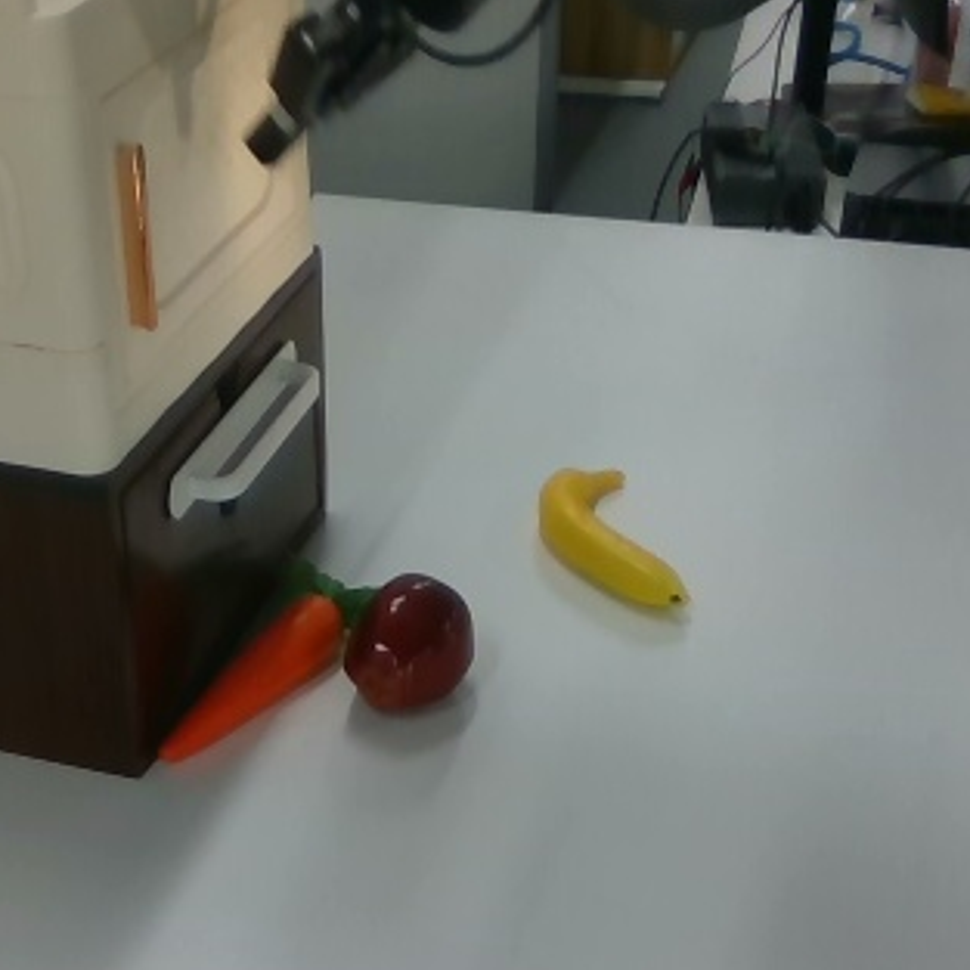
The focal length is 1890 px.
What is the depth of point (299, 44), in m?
0.975
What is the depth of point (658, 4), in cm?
84.7
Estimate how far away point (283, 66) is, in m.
1.000
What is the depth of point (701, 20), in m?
0.848
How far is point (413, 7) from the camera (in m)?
0.969
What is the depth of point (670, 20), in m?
0.857
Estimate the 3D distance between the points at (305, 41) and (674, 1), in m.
0.213
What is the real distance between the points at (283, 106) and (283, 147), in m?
0.024
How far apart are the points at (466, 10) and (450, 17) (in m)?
0.009
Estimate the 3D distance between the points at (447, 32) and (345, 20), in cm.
5.4
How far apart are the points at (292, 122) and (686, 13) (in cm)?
26.8
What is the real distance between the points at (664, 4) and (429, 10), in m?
0.165
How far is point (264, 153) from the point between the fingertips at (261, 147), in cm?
1.5
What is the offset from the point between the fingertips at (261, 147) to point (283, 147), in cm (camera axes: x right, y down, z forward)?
1.2, 0.4, -1.4
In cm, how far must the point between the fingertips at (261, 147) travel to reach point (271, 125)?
2.5
